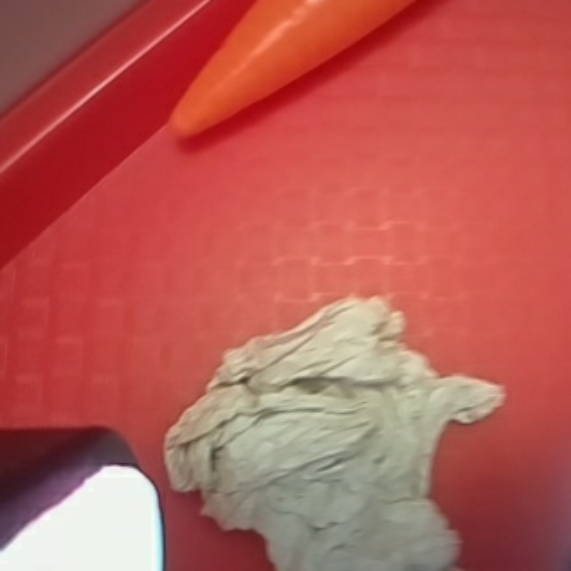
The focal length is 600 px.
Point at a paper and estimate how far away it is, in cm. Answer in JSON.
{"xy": [307, 444], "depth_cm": 10.4}
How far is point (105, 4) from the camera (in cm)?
13.2
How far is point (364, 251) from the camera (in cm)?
13.5
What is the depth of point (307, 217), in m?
0.136
